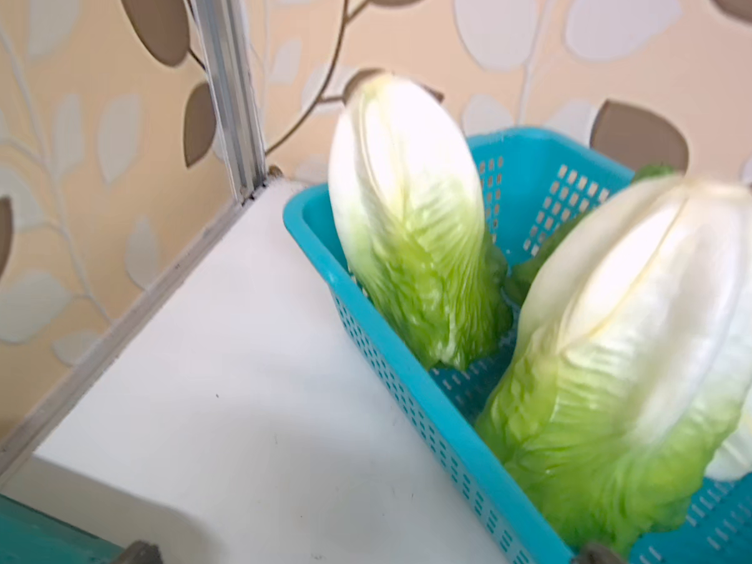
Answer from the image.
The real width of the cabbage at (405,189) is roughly nine centimetres.
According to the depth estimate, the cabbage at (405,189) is twenty-five centimetres from the camera.
